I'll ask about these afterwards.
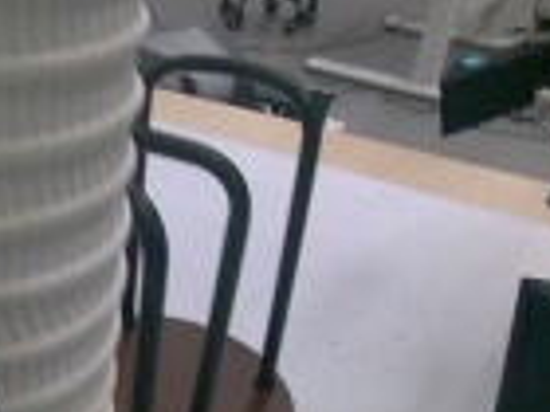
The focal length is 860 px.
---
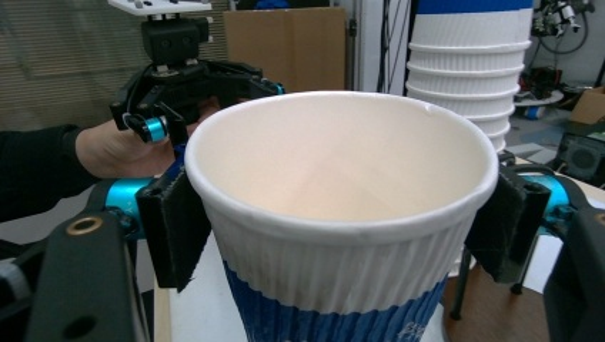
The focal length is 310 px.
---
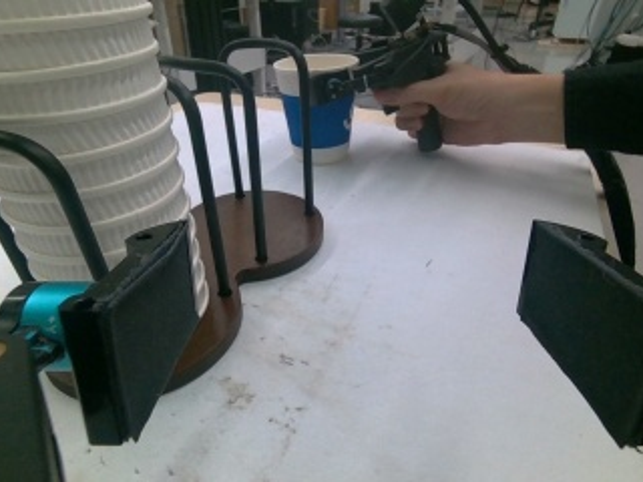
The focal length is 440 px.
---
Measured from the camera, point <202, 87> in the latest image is 1.377 meters away.
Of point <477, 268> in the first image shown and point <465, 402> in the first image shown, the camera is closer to point <465, 402> in the first image shown.
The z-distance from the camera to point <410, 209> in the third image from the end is 0.544 meters.
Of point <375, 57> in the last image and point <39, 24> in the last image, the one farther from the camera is point <375, 57> in the last image.
